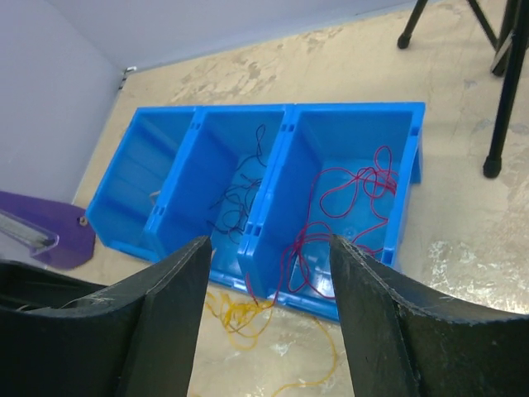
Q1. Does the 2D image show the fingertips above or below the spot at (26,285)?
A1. above

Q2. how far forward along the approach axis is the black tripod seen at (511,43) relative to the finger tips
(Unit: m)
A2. 0.220

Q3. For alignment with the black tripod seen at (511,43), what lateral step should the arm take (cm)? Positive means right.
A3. 22.2

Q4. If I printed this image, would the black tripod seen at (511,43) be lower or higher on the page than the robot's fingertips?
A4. higher

